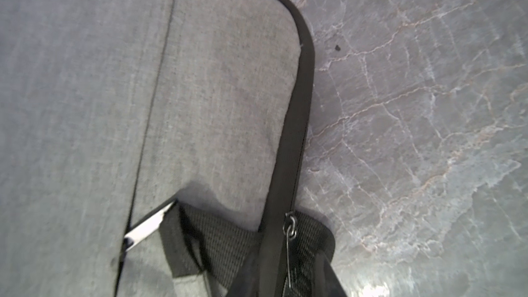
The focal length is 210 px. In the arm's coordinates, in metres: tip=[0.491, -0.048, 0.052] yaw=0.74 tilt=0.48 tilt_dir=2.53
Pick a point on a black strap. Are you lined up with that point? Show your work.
Black strap: at (205, 243)
Going straight down, the gripper lands at: (287, 238)
Error right in the image ≈ -0.045 m
Error up in the image ≈ 0.001 m
Image right, in the arm's axes = (cos(yaw), sin(yaw)) = (cos(0.74), sin(0.74)) = (0.738, 0.674)
Image up, in the arm's axes = (-sin(yaw), cos(yaw)) = (-0.674, 0.738)
Move = error right × image right + error up × image up = -0.045 × (0.738, 0.674) + 0.001 × (-0.674, 0.738) = (-0.034, -0.030) m
Goal = tip + move = (0.491, -0.048) + (-0.034, -0.030) = (0.457, -0.078) m
Length of the move = √((-0.034)² + (-0.030)²) = 0.045 m
Lined up (within 0.02 m)? 0.045 ≥ 0.02, so no
